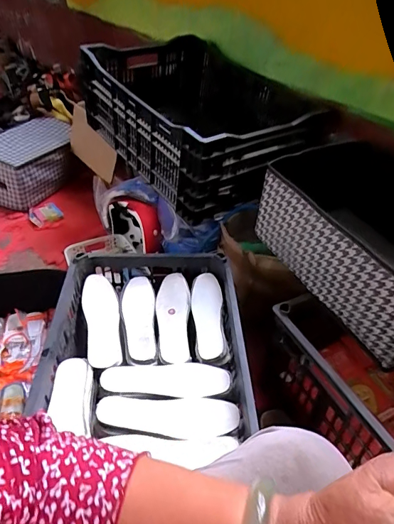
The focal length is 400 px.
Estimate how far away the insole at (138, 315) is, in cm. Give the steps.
Edge pixels: (138, 276), (141, 364)
Actual span ≈ 17.8 cm
Span in the image = √((141 - 138)² + (364 - 276)²) = 88 px
Distance from the camera = focal length · actual span / span in the image = 400 · 17.8 / 88 = 80.9 cm
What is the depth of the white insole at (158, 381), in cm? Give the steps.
Edge pixels: (99, 384), (231, 378)
Actual span ≈ 23.1 cm
Span in the image = √((231 - 99)² + (384 - 378)²) = 132 px
Distance from the camera = focal length · actual span / span in the image = 400 · 23.1 / 132 = 70.0 cm
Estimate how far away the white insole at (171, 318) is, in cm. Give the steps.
Edge pixels: (172, 273), (173, 363)
Actual span ≈ 18.3 cm
Span in the image = √((173 - 172)² + (363 - 273)²) = 90 px
Distance from the camera = focal length · actual span / span in the image = 400 · 18.3 / 90 = 81.3 cm
